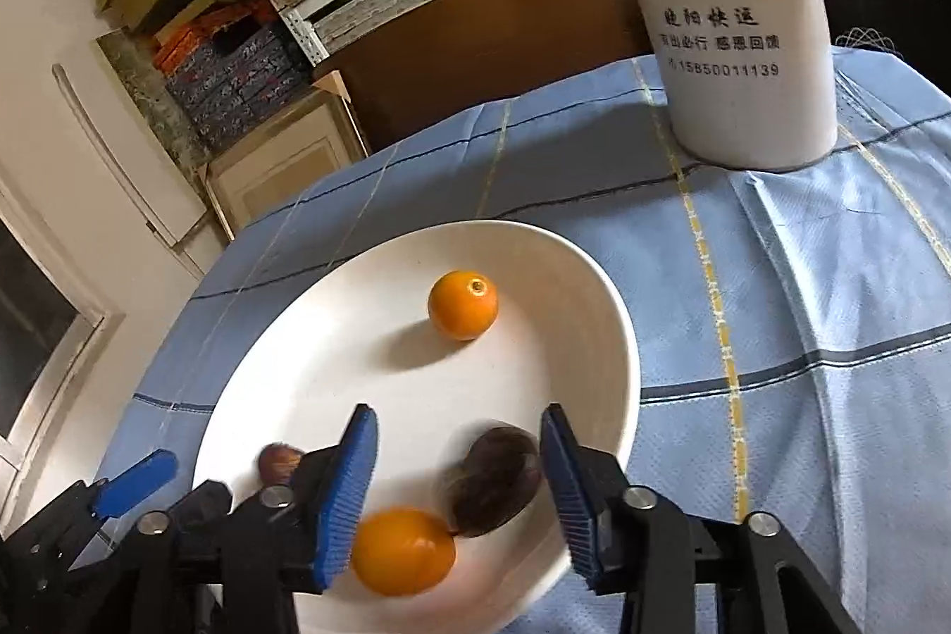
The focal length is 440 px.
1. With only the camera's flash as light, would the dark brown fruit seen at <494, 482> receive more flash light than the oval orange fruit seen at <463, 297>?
yes
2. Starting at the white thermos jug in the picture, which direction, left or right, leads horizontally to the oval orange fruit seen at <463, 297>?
left
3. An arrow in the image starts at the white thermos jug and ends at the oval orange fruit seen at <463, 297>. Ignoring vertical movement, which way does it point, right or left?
left
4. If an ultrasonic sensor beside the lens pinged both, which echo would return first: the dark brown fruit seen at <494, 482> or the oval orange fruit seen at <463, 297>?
the dark brown fruit
